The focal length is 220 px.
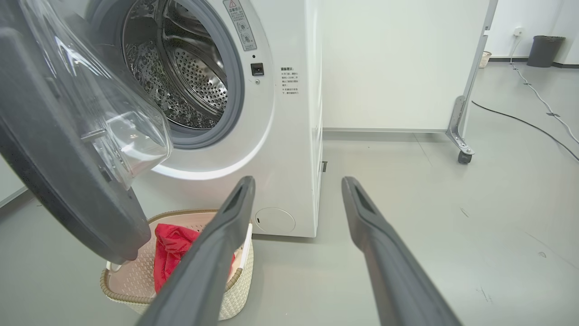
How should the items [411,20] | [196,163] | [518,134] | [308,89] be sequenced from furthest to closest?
[518,134], [411,20], [196,163], [308,89]

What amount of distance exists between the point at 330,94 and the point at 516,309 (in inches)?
34.62

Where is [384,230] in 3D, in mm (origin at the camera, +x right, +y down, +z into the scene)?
(32, 23, 74)

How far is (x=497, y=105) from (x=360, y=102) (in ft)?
3.502

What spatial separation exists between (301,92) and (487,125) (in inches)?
50.58

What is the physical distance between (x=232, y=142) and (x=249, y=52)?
0.191 meters

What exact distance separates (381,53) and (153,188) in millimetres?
916

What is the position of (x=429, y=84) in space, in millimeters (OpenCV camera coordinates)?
(568, -314, 894)

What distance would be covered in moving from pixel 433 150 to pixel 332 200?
0.574 meters

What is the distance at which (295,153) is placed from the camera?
0.459 meters

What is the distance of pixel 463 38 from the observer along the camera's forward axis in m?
0.778

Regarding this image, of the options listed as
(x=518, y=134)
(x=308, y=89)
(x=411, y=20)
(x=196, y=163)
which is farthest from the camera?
(x=518, y=134)

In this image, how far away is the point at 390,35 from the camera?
2.693ft

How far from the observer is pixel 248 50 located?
0.380m

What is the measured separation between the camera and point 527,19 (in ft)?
6.915

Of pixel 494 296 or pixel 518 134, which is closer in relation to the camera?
pixel 494 296

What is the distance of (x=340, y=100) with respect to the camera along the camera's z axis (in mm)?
1004

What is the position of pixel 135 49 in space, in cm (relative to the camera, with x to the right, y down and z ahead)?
(-40.9, -29.8, 57.6)

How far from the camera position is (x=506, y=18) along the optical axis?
2.152 metres

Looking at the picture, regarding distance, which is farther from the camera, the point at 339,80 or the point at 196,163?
the point at 339,80

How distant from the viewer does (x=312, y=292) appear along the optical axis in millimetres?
511

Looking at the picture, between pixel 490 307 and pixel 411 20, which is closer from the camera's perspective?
pixel 490 307

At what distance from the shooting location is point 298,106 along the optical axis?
0.402m
